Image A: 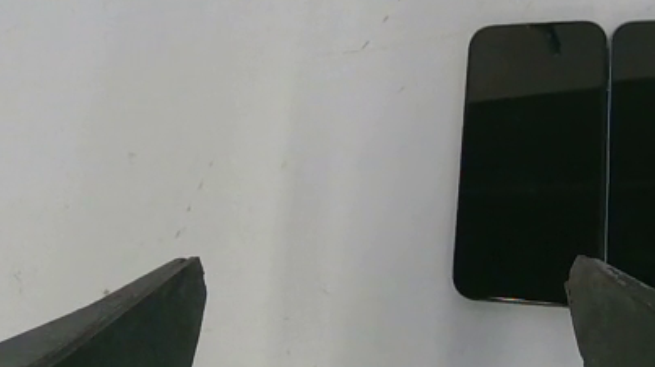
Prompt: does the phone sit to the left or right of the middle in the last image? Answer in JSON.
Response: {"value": "right"}

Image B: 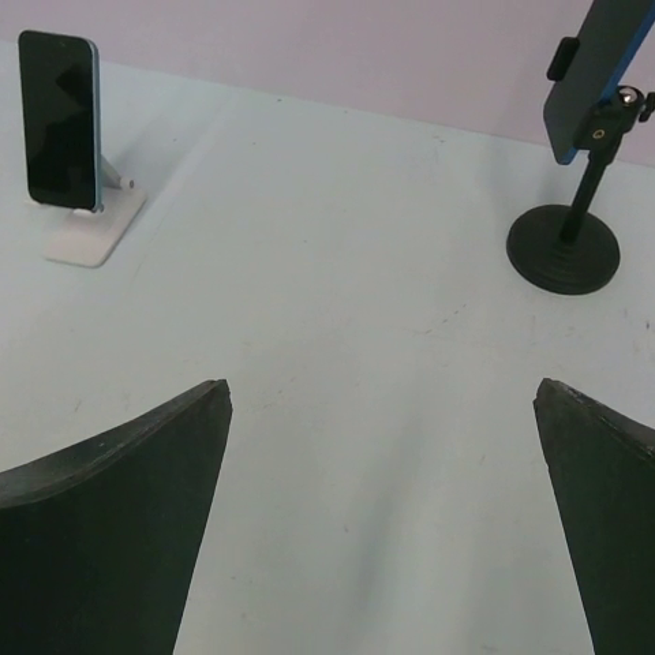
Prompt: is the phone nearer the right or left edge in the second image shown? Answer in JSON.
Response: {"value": "left"}

